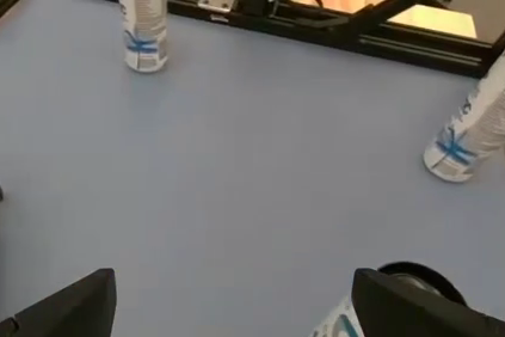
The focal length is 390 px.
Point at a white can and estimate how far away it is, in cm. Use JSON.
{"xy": [146, 41], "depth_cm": 48.9}
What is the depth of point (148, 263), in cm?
38.0
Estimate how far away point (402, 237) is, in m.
0.417
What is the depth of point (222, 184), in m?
0.446
